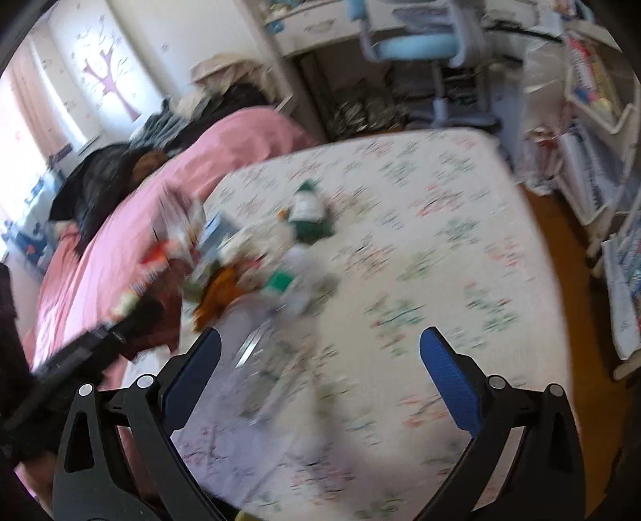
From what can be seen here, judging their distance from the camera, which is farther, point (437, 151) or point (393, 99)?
point (393, 99)

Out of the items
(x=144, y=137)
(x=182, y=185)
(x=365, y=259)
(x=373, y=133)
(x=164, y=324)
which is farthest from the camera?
(x=373, y=133)

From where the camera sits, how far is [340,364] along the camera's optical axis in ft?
0.591

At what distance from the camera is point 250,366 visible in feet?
0.672

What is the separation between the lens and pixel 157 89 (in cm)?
84.8

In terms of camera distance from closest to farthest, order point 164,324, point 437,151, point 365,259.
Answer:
point 164,324 < point 365,259 < point 437,151

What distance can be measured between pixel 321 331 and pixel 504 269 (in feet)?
0.554

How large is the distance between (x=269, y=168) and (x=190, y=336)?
1.000ft

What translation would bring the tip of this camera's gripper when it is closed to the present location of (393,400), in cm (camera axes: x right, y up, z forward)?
(5.1, -6.1, 1.8)

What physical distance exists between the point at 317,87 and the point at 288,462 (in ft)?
4.808

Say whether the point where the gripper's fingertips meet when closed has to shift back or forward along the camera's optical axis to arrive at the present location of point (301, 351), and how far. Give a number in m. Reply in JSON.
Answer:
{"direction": "forward", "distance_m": 0.069}

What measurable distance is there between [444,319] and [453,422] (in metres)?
0.079

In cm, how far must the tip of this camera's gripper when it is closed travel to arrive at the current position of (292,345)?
8.7

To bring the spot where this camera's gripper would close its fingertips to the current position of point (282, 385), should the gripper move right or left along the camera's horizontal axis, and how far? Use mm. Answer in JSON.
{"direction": "left", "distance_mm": 32}

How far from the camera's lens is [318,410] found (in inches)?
6.37

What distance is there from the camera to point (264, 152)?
0.563m

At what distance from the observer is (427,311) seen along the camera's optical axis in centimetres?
17.8

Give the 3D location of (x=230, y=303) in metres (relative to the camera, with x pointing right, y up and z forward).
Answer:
(-0.087, -0.042, 0.232)

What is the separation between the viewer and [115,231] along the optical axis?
472mm

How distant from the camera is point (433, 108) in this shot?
2.824ft

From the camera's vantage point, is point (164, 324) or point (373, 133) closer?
point (164, 324)

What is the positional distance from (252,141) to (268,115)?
137mm

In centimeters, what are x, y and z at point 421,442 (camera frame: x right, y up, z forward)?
(6.8, -12.0, 12.1)

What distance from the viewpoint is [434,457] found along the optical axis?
0.110m

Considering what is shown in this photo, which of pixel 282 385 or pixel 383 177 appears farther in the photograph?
pixel 383 177

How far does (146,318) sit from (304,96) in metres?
1.180

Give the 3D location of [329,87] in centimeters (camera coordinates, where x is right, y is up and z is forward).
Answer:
(6.6, 109.7, 128.9)
